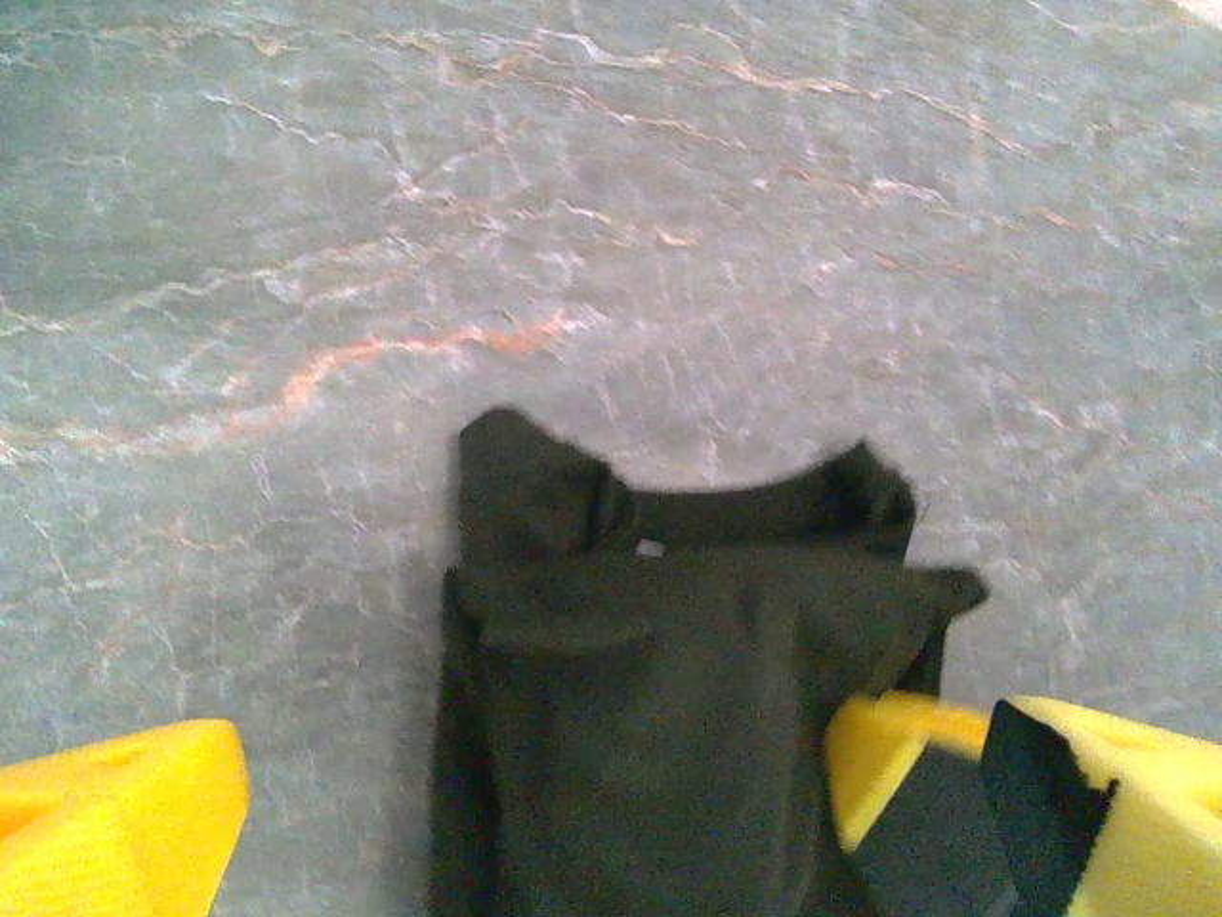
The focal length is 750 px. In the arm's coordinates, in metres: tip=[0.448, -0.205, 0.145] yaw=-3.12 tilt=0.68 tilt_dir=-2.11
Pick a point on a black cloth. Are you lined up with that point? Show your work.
Black cloth: at (655, 650)
Going straight down, the gripper lands at: (435, 631)
Offset right in the picture ~ 0.049 m
Offset up in the picture ~ -0.004 m
Picture right, in the arm's axes = (cos(yaw), sin(yaw)) = (cos(-3.12), sin(-3.12)) = (-1.000, -0.022)
Picture up, in the arm's axes = (-sin(yaw), cos(yaw)) = (0.022, -1.000)
Move = offset right * picture right + offset up * picture up = 0.049 * (-1.000, -0.022) + (-0.004) * (0.022, -1.000) = (-0.049, 0.003) m
New position = tip + move = (0.448, -0.205) + (-0.049, 0.003) = (0.399, -0.202) m
Distance to move = sqrt((-0.049)**2 + 0.003**2) = 0.049 m
Lined up (within 0.02 m)? 0.049 >= 0.02, so no
